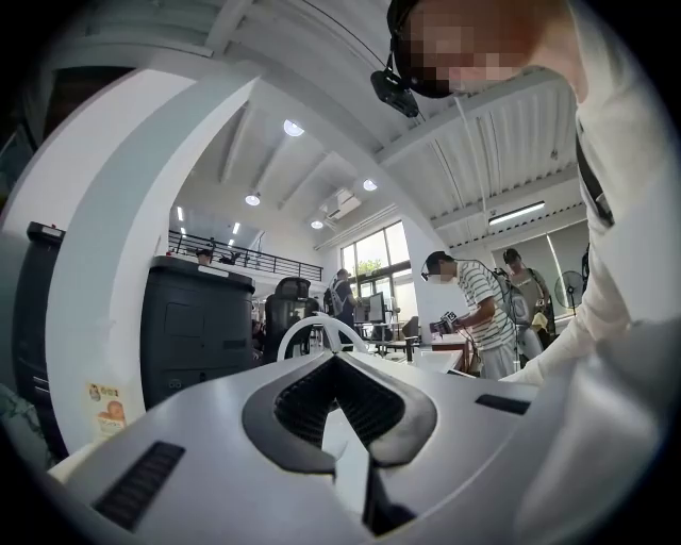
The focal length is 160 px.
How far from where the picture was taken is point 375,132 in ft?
4.499

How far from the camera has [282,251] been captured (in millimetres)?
6913

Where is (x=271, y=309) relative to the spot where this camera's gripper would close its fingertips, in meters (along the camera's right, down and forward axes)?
(-0.460, 0.199, 0.943)

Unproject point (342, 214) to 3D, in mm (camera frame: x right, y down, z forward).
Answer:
(201, -2463, 6551)

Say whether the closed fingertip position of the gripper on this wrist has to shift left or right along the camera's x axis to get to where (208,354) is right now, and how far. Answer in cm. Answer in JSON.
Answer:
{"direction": "left", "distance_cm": 54.4}

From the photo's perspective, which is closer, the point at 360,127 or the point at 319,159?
the point at 360,127

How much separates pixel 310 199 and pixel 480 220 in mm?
5979

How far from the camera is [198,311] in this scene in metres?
0.529

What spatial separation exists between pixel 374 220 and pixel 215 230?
621.1cm

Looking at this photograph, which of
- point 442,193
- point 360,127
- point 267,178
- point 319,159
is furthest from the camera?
point 267,178

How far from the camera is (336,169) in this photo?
5.014 meters

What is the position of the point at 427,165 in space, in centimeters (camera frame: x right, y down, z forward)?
(118.3, -141.5, 172.5)

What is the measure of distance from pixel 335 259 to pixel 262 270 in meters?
3.325

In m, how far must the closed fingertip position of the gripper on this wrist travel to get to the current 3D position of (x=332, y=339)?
1.162

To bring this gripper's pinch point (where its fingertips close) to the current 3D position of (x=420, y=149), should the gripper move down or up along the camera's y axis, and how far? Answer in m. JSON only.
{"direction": "up", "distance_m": 1.527}

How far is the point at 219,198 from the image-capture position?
16.757 feet

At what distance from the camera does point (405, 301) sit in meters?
5.231

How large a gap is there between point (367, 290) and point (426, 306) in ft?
7.989

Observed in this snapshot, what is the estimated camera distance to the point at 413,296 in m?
5.053

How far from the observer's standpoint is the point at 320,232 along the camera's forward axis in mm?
8181

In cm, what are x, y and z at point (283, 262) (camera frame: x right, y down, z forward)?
(-236.5, -45.7, 686.7)

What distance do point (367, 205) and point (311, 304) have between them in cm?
559.5

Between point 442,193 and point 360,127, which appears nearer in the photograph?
point 360,127

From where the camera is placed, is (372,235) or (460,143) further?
(372,235)

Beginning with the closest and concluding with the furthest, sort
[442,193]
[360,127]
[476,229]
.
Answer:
[360,127], [442,193], [476,229]

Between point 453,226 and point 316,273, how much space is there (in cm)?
622.5

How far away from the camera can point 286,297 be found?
1.148 m
